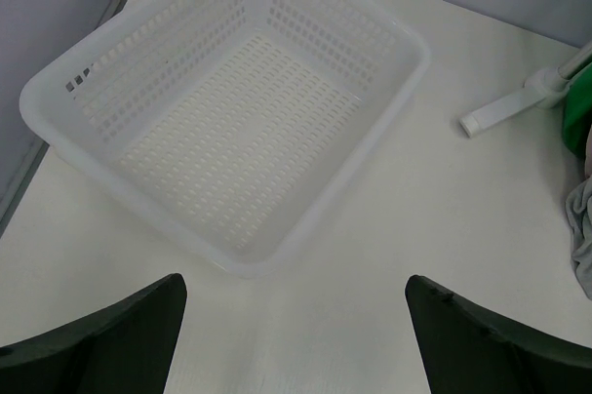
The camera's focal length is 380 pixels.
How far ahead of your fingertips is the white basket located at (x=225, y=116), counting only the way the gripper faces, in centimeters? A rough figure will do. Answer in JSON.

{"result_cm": 33}

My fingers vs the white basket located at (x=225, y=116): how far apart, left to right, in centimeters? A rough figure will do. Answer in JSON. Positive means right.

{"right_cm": -10}

